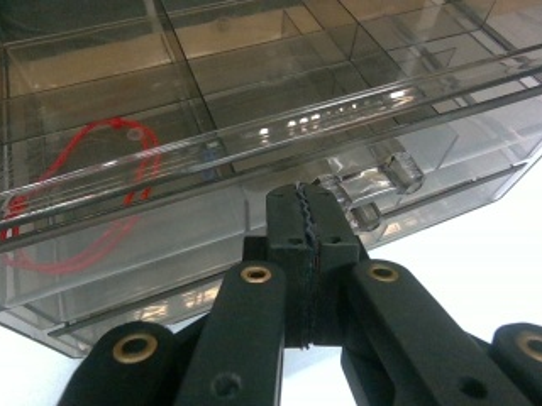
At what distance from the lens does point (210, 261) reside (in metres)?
0.14

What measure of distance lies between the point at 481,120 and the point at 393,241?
8.4cm

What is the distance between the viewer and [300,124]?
0.348 ft

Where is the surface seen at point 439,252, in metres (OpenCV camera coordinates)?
(0.089, 0.026, 0.196)

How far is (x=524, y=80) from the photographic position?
0.13 m

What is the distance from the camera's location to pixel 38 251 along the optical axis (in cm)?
9.5

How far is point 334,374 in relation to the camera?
163 millimetres

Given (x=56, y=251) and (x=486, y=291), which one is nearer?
(x=56, y=251)

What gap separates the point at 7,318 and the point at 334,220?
0.340ft

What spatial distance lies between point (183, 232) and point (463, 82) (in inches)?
3.98

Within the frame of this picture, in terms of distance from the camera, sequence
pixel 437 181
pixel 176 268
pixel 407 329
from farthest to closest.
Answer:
pixel 437 181 → pixel 176 268 → pixel 407 329

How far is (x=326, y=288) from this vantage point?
0.261 ft

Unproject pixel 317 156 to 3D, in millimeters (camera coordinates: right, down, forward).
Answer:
(14, -14, 110)

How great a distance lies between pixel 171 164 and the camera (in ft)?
0.31

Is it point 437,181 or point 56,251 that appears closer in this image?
point 56,251

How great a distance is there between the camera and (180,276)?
0.465ft

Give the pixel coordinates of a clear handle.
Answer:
(395, 170)

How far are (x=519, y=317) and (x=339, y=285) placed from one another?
0.494 feet
